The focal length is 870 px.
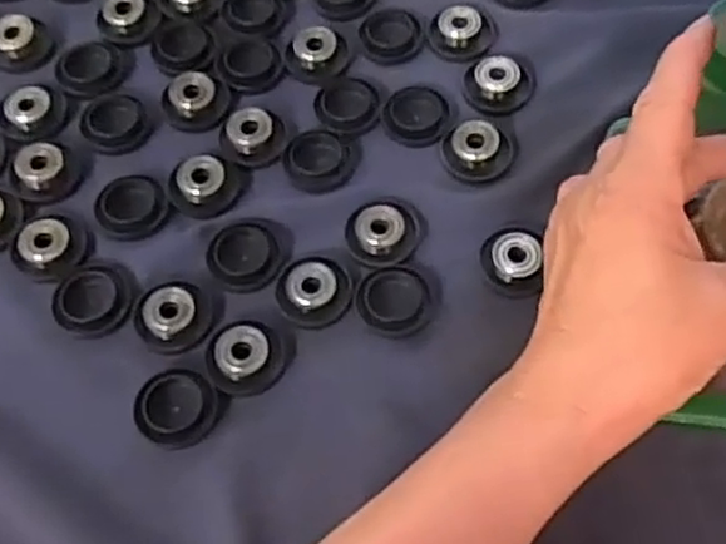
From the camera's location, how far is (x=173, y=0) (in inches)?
17.90

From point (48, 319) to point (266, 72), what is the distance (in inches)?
6.30

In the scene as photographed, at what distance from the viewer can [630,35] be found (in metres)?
0.428

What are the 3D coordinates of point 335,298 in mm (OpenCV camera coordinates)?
(-12, 12, 377)

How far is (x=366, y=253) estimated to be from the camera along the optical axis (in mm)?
388

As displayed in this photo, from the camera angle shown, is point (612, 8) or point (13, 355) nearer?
point (13, 355)

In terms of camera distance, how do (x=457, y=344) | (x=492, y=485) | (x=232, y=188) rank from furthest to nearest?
(x=232, y=188)
(x=457, y=344)
(x=492, y=485)

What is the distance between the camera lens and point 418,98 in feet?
1.387

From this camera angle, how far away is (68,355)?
372 millimetres

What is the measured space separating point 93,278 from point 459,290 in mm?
160

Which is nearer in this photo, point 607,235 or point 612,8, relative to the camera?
point 607,235

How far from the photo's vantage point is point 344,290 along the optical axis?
0.378m

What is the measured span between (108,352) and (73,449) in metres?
0.043

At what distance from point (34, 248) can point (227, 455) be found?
0.129 meters

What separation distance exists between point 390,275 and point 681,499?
0.494ft

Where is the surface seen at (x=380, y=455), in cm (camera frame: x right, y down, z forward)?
(0.7, 7.3, 34.6)

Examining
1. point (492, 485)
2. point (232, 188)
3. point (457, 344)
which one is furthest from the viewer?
point (232, 188)

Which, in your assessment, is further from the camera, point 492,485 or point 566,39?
point 566,39

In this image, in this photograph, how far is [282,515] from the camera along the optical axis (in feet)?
1.106

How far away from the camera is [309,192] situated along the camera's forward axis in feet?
1.332

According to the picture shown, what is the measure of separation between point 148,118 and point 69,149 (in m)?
0.039

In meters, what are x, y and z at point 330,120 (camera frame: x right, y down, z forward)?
(-0.016, -0.073, 0.421)

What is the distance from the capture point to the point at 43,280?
1.273 feet
